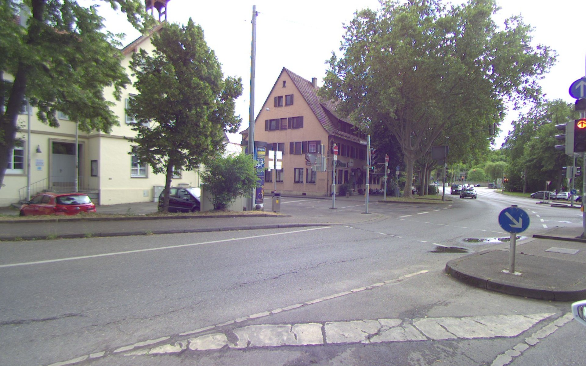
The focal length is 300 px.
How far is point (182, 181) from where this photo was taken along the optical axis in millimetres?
24469

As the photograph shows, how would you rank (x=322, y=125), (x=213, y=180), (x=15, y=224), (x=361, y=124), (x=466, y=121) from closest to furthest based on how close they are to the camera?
(x=15, y=224)
(x=213, y=180)
(x=466, y=121)
(x=322, y=125)
(x=361, y=124)

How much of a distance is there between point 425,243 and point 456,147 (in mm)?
42177

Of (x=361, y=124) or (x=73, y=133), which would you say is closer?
(x=73, y=133)

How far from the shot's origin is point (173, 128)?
37.8 feet

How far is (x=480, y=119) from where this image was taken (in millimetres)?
29189

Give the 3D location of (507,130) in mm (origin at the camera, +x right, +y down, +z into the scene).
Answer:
(54411, -13430, 77090)

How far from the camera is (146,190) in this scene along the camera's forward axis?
22602 millimetres

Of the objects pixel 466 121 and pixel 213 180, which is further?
pixel 466 121

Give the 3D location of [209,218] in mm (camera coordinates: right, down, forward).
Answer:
(-2879, 1078, 10144)

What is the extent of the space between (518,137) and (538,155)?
16.5m

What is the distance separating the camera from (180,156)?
12179mm

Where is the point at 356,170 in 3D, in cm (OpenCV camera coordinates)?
(802, -191, 3962)

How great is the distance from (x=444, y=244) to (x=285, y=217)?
5308 mm

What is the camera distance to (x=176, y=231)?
8433 mm

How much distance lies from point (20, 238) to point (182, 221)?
372 centimetres

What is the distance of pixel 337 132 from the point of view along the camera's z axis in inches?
1345

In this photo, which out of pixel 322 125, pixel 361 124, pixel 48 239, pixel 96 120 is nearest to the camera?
pixel 48 239

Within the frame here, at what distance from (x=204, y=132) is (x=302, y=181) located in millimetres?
23650

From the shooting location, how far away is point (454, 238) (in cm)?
878

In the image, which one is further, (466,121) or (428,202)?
(466,121)

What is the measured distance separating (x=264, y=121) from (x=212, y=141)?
2557 centimetres

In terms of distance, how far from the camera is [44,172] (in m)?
20.1
